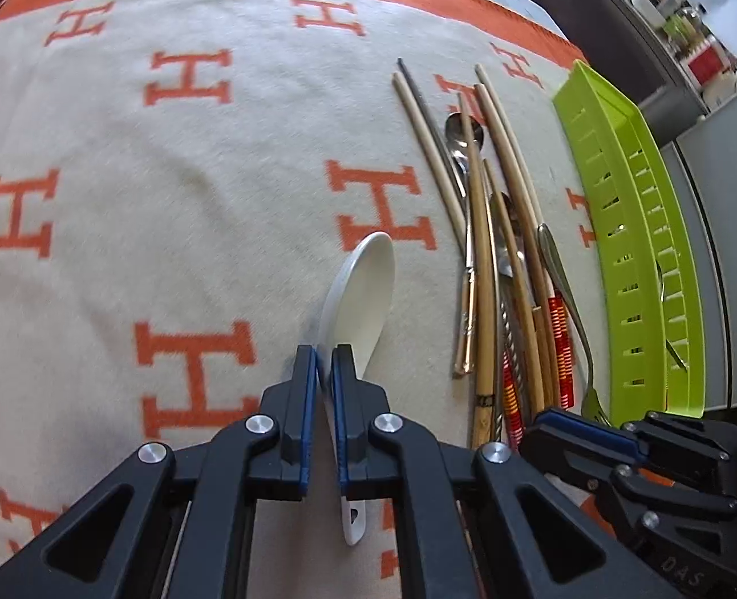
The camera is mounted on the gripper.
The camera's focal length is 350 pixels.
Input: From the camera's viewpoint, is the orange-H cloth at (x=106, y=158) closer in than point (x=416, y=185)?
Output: yes
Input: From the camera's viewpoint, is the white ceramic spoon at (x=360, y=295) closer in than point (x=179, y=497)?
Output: no
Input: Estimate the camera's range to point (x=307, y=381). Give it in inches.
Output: approximately 4.0 in
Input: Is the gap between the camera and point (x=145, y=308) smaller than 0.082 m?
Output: no
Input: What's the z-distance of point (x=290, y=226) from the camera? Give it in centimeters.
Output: approximately 13.9 cm
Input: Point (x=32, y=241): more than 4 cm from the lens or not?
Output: yes
